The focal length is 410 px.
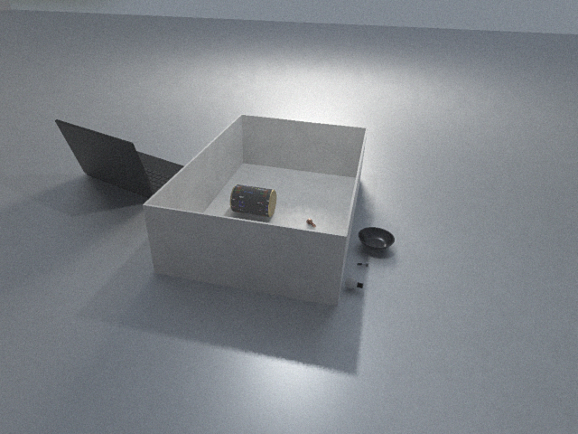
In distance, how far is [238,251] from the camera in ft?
2.65

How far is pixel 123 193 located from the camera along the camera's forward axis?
46.51 inches

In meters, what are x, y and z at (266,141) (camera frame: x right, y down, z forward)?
(-0.072, -0.244, 1.324)

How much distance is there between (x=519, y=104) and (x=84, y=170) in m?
2.08

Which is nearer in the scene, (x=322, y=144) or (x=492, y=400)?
(x=492, y=400)

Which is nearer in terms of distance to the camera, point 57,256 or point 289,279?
point 289,279

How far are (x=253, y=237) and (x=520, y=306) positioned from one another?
0.57 metres

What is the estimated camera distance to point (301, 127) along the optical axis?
1.27 meters

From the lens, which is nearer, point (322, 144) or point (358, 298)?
point (358, 298)

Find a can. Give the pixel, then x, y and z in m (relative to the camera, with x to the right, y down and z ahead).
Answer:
[253,200], at (-0.092, -0.043, 1.056)

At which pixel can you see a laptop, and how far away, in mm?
(117, 160), 1106 mm

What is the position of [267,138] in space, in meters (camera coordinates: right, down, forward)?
(-0.068, -0.252, 1.319)

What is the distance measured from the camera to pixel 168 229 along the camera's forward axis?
0.82m

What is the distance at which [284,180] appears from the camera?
128.5 cm

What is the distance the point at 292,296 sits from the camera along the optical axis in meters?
0.83

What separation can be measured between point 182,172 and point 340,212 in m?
0.44

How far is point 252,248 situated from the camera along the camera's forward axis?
79.4 centimetres

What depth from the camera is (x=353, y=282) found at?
33.70 inches

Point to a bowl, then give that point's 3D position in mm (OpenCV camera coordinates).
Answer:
(376, 238), at (218, 53, 1026)

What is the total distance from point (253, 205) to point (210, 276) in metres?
0.26
